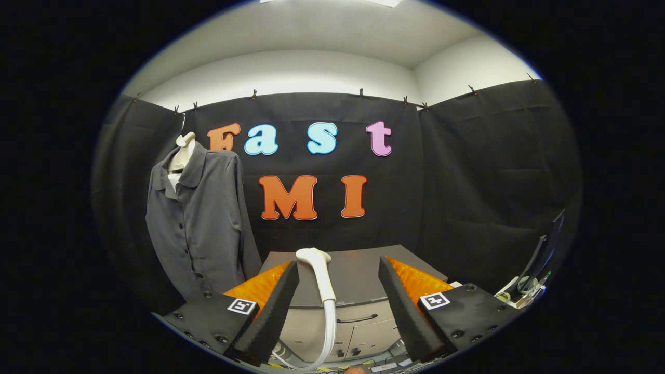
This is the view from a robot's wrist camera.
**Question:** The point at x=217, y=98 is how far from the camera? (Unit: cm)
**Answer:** 102.6

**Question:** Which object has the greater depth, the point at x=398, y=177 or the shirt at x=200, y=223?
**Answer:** point at x=398, y=177

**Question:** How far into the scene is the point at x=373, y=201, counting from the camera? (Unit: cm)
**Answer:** 120.6

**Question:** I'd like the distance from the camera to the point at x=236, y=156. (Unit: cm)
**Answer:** 43.3

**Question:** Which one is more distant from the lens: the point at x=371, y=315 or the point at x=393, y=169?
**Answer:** point at x=393, y=169

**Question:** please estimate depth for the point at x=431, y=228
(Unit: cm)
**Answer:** 114.5

